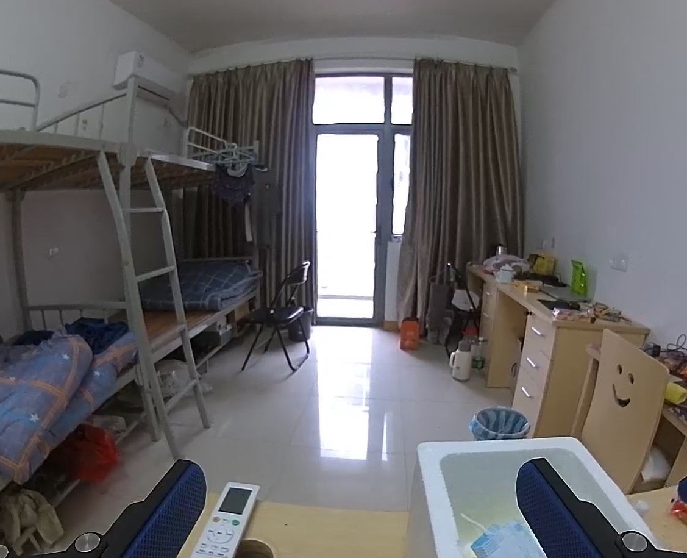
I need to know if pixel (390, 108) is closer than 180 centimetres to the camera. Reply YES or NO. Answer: NO
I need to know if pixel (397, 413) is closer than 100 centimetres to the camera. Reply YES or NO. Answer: NO
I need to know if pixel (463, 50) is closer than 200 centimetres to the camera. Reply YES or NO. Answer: NO
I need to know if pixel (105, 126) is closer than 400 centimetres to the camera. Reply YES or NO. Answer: YES
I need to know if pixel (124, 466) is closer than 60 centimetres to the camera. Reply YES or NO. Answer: NO
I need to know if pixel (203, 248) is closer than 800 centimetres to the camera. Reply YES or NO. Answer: YES
